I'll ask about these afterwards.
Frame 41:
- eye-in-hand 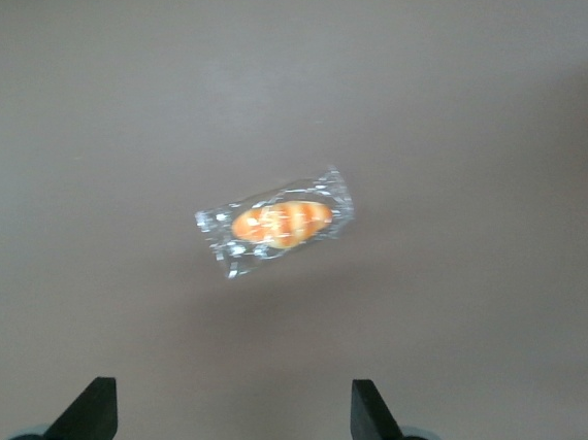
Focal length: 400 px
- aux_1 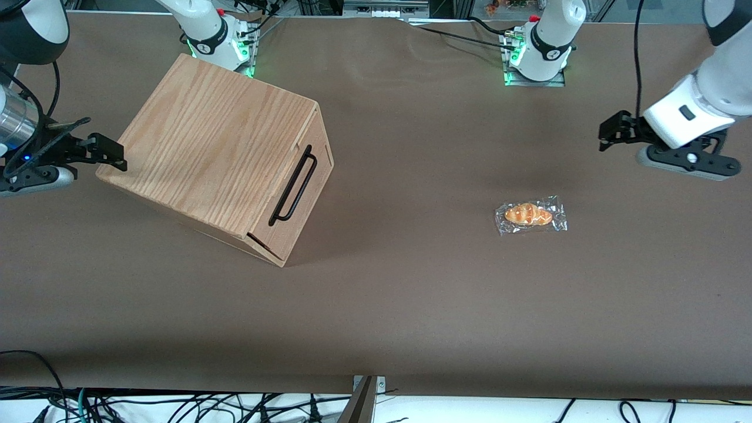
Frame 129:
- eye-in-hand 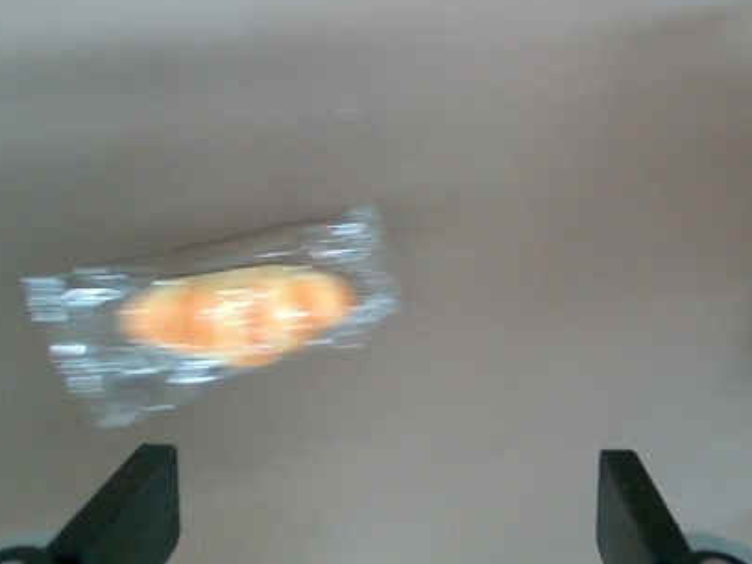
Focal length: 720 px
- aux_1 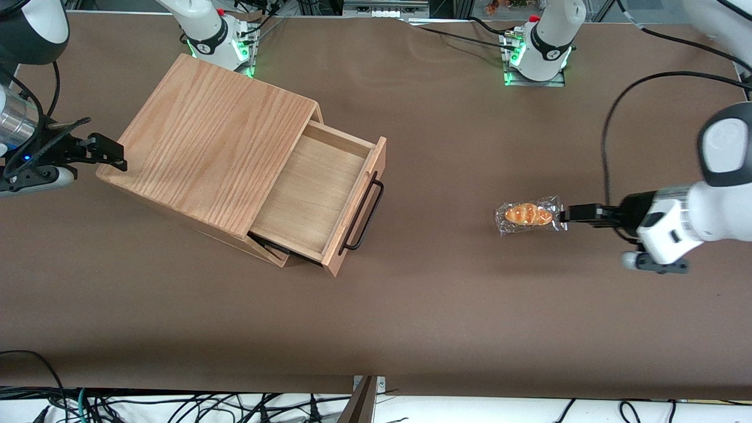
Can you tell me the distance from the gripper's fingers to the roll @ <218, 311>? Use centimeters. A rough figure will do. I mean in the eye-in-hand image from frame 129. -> 31 cm.
